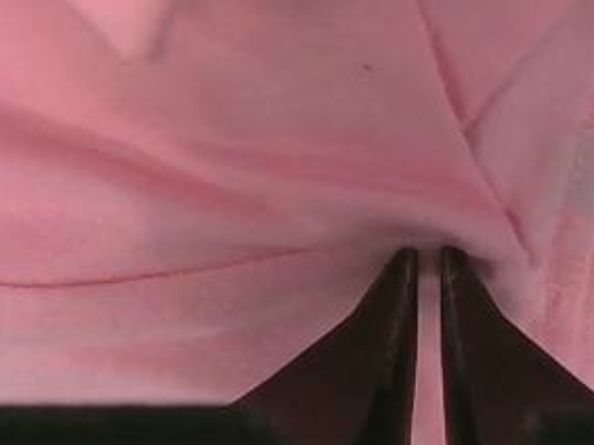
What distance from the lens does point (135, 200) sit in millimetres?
141

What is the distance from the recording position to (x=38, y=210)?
0.143 metres

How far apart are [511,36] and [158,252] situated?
6.9cm

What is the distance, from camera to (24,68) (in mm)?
134

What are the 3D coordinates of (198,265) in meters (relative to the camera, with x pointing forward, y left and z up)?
(0.147, 0.016, -0.007)

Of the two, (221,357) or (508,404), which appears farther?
(221,357)

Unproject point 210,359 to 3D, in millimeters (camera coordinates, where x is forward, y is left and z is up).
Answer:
(157, 15, -25)

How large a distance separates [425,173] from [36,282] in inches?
2.71

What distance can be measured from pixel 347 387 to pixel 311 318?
66 millimetres

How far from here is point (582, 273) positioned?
143 millimetres

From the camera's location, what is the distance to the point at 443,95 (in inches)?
5.17

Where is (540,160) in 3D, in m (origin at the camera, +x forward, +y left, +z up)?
(0.134, -0.041, 0.010)

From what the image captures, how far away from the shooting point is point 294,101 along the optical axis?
0.133 meters

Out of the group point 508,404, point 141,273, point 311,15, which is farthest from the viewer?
point 141,273

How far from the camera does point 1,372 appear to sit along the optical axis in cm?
16.2

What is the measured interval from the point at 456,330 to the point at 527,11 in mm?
54

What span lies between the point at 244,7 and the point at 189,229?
3.9 centimetres

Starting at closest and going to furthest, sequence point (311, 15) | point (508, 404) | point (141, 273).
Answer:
point (508, 404) → point (311, 15) → point (141, 273)

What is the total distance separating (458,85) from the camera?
131 millimetres

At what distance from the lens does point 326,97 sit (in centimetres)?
13.2

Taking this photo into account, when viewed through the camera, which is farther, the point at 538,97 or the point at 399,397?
the point at 538,97

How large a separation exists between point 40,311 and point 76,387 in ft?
0.056

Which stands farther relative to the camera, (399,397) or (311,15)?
(311,15)
